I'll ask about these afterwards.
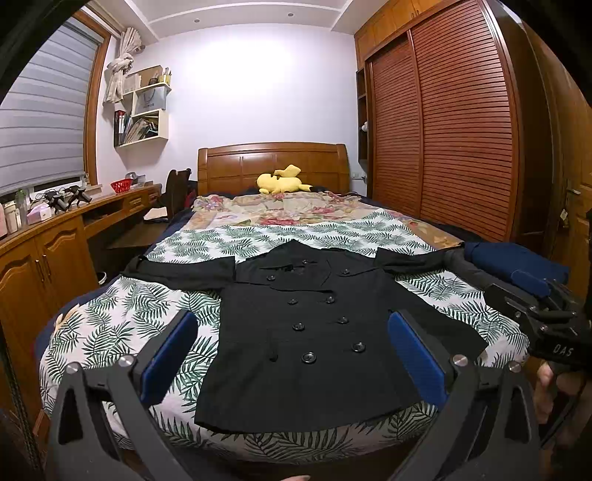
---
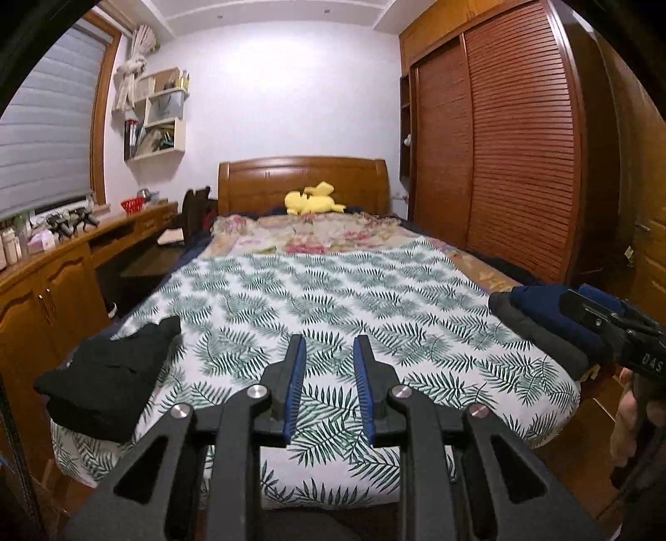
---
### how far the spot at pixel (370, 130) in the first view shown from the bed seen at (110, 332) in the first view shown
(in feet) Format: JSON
{"answer_ft": 7.0}

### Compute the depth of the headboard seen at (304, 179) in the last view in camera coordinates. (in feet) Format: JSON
{"answer_ft": 6.7}

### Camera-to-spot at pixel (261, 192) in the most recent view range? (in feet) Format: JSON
{"answer_ft": 6.5}

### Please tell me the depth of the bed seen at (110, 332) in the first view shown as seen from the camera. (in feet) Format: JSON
{"answer_ft": 1.2}

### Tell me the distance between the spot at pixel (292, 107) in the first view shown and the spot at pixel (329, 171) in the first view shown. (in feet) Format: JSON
{"answer_ft": 2.5}

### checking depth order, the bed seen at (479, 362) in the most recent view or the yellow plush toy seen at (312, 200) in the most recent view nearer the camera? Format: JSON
{"answer": "bed"}

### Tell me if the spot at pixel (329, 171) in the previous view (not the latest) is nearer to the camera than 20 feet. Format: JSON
{"answer": true}

